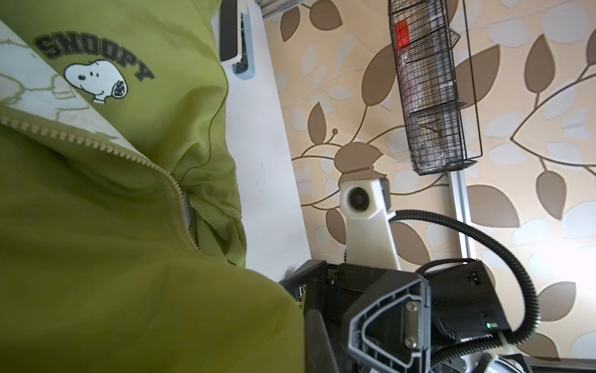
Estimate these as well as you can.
1. what is distance of the spot at pixel [296, 164] to the camera
Around 73.6 centimetres.
2. what is distance of the spot at pixel [333, 41] to the camera
Around 65.1 centimetres.
3. what is distance of the spot at pixel [29, 78] to the camera
Around 14.1 centimetres.
4. what is distance of the spot at pixel [309, 356] to the camera
Around 6.6 centimetres.
5. what is distance of the spot at pixel [532, 113] to the camera
Around 51.1 centimetres.
